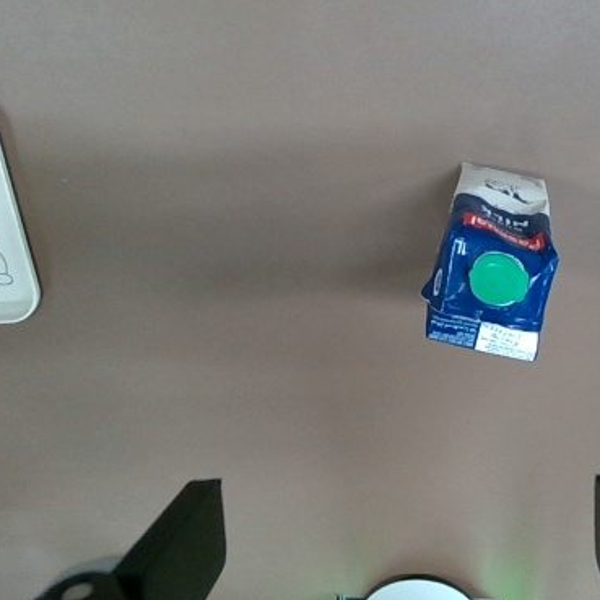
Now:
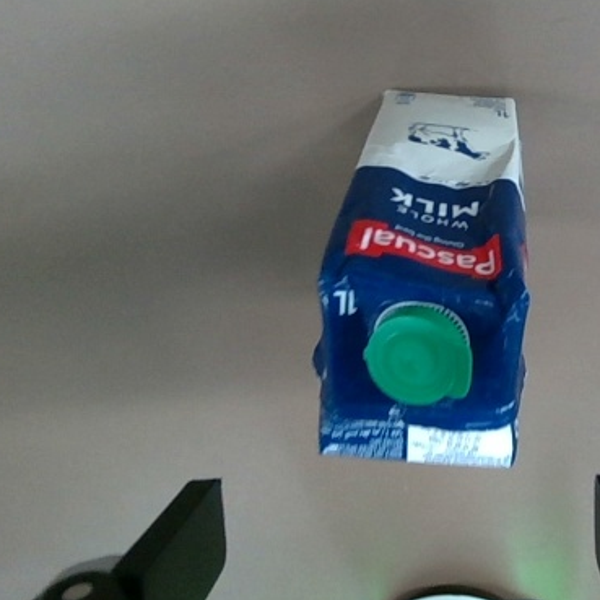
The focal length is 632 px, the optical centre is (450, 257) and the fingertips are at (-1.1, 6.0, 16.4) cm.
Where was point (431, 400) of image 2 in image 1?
[500, 305]
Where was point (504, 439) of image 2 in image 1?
[533, 341]
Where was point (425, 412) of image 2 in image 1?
[494, 313]
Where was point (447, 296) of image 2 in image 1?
[516, 253]
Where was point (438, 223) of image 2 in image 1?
[506, 226]
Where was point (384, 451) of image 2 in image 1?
[463, 341]
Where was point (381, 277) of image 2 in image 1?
[481, 238]
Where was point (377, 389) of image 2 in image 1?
[472, 294]
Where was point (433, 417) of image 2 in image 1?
[497, 317]
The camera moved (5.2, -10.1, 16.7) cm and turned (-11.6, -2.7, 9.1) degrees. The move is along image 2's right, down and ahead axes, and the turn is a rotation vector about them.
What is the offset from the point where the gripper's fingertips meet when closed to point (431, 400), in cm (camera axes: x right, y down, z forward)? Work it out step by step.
In image 1: (500, 305)
Lens distortion: small
Corrected for the turn = (500, 305) rotated by (11.6, 2.7, -9.1) degrees = (527, 166)
Parallax in y = 166 - 400 = -234 px
Pixels from centre = 166 - 257 = -91 px
Depth = (focal length × move down - pixels from centre × move ahead) / parallax = (632 × (-10.1) - (-91) × 16.7) / (-234) = (-6383.2 - (-1519.7)) / (-234) = -4863.5 / (-234) = 20.8 cm
Right of the camera = (x - centre x) × depth / focal length = (431 - 450) × 20.8 / 632 = -0.6 cm
Down from the camera = (y - centre y) × depth / focal length = (400 - 257) × 20.8 / 632 = 4.7 cm
From the fingertips = (right, down, depth) - fingertips = (-0.6, 4.7, 20.8) - (-1.1, 6.0, 16.4) = (0.5, -1.3, 4.4) cm
Would the fingertips close on that exact spot? no
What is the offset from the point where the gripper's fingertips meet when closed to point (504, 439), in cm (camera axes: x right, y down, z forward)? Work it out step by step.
In image 1: (533, 341)
Lens distortion: small
Corrected for the turn = (533, 341) rotated by (11.6, 2.7, -9.1) degrees = (565, 197)
Parallax in y = 197 - 439 = -242 px
Pixels from centre = 197 - 257 = -60 px
Depth = (focal length × move down - pixels from centre × move ahead) / parallax = (632 × (-10.1) - (-60) × 16.7) / (-242) = (-6383.2 - (-1002)) / (-242) = -5381.2 / (-242) = 22.2 cm
Right of the camera = (x - centre x) × depth / focal length = (504 - 450) × 22.2 / 632 = 1.9 cm
Down from the camera = (y - centre y) × depth / focal length = (439 - 257) × 22.2 / 632 = 6.4 cm
From the fingertips = (right, down, depth) - fingertips = (1.9, 6.4, 22.2) - (-1.1, 6.0, 16.4) = (3.0, 0.4, 5.8) cm
Would the fingertips close on that exact spot? no
